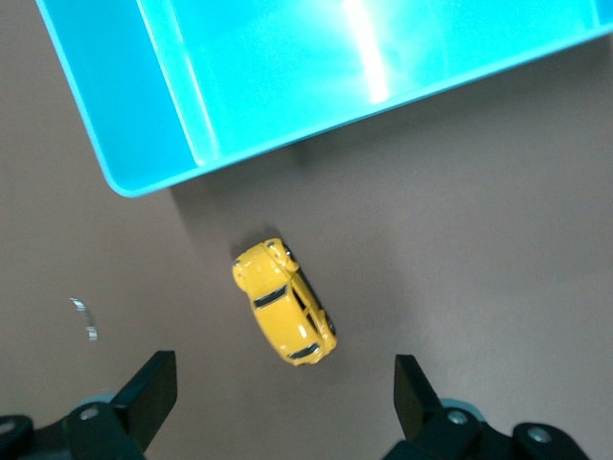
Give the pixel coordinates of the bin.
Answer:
[145, 105]

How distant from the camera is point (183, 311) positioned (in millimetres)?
322

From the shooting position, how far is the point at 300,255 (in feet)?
0.99

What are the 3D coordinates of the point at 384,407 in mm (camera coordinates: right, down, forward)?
(65, 150, 319)

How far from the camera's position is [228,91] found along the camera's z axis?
0.28m

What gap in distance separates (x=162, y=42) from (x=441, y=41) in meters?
0.21

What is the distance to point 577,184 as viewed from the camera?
0.877 feet

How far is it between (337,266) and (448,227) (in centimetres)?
9.1

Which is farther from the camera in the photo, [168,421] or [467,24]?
[168,421]

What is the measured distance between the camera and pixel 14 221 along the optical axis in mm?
323

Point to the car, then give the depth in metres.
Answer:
[284,314], 0.274 metres

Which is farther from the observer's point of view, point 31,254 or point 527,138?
point 31,254

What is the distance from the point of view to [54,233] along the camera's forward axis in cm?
32.1

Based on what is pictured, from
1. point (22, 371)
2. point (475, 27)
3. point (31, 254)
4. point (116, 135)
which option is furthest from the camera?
point (22, 371)

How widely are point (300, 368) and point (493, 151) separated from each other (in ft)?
0.76

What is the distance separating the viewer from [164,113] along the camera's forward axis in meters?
0.27

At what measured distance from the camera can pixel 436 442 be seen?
91mm

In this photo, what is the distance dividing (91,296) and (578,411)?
424mm

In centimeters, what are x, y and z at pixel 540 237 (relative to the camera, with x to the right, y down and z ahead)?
(17.4, 0.2, 27.7)
